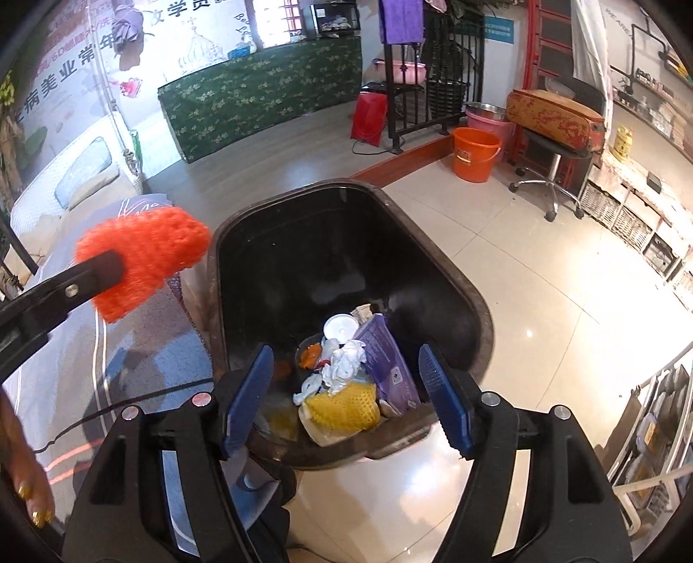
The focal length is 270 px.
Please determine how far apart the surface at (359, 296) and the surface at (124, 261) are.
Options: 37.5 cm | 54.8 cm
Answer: 37.5 cm
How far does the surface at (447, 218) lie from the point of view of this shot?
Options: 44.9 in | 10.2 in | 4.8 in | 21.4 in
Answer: 44.9 in
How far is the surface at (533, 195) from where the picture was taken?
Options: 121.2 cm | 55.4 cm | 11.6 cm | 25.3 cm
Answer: 121.2 cm
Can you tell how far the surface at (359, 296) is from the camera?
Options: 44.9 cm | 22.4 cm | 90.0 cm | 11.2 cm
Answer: 44.9 cm
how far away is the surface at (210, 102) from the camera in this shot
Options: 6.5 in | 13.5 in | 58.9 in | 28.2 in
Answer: 58.9 in
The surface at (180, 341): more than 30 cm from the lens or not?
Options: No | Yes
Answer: No
